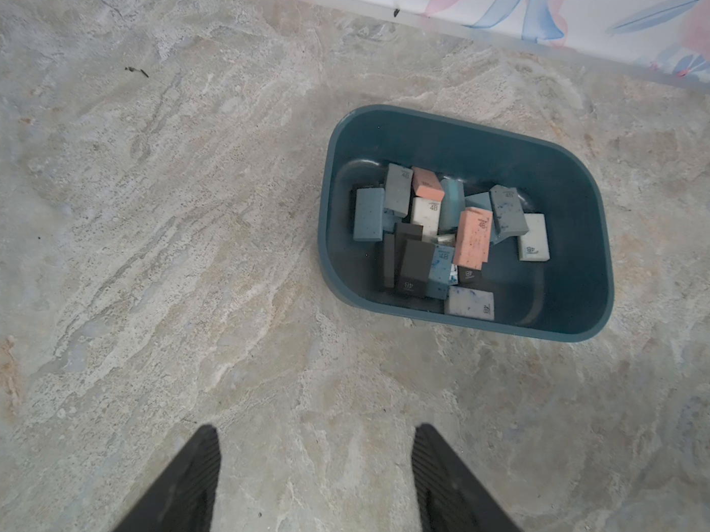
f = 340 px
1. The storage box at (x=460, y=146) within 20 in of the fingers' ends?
Yes
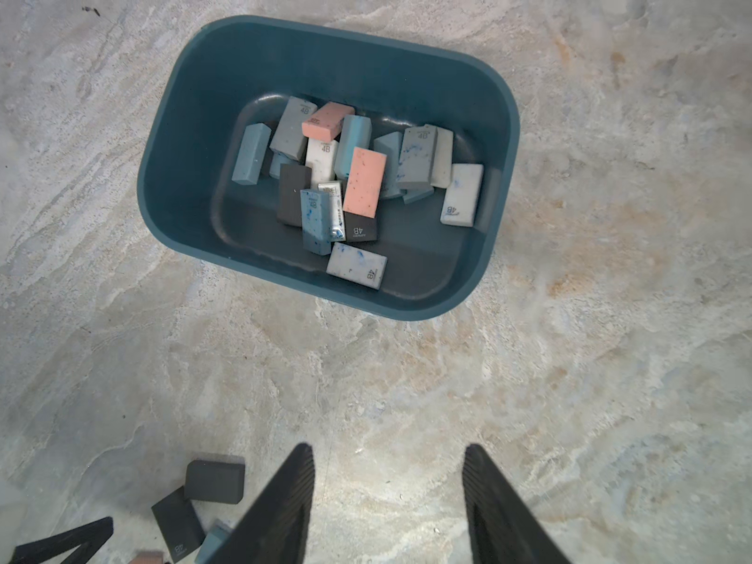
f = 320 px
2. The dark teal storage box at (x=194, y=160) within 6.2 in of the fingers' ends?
No
